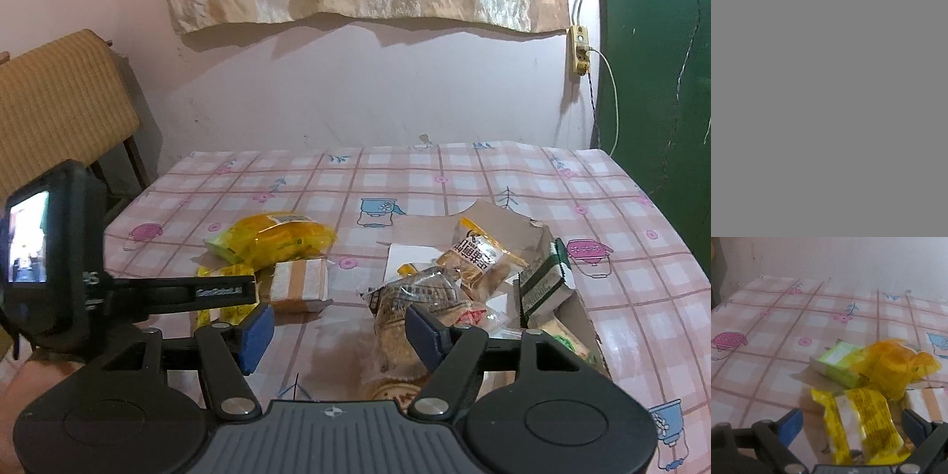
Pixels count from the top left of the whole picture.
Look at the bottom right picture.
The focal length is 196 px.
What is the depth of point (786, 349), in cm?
24.1
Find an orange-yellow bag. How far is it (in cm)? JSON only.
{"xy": [896, 370], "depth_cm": 17.7}
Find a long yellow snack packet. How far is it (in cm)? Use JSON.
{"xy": [867, 426], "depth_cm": 15.9}
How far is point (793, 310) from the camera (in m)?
0.317
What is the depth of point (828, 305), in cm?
34.0
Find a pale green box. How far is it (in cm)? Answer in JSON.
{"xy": [839, 362], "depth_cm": 19.4}
